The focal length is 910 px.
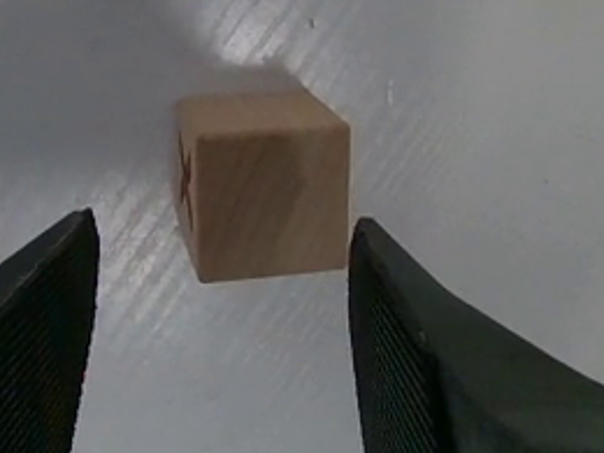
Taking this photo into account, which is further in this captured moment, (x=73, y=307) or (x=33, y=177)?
(x=33, y=177)

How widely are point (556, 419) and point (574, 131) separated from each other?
156 millimetres

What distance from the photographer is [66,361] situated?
129 millimetres

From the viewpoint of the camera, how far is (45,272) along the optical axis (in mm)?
116

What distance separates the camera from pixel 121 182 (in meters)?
0.194

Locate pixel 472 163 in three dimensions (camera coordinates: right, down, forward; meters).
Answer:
(0.040, -0.015, 0.214)

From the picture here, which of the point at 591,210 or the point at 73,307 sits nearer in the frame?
the point at 73,307

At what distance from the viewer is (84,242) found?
0.141m

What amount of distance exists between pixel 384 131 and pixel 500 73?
0.030 metres

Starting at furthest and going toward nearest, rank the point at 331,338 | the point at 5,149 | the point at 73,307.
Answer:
the point at 331,338, the point at 5,149, the point at 73,307

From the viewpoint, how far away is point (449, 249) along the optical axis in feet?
0.726

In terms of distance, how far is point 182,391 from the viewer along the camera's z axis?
0.216 meters

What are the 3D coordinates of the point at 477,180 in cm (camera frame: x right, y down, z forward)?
(4.1, -1.1, 21.6)

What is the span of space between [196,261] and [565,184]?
9.8 centimetres

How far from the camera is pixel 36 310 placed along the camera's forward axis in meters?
0.111

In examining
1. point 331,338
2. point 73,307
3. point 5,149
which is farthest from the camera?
point 331,338

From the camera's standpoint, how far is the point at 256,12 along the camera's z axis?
18.8 cm

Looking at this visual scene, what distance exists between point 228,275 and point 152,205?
0.032 m

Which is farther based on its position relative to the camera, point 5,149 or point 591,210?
point 591,210

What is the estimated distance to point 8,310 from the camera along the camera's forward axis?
10.1 cm

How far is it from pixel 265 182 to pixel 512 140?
72 millimetres

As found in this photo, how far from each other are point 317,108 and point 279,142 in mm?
18

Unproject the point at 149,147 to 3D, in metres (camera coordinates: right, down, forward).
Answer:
(-0.033, -0.017, 0.193)
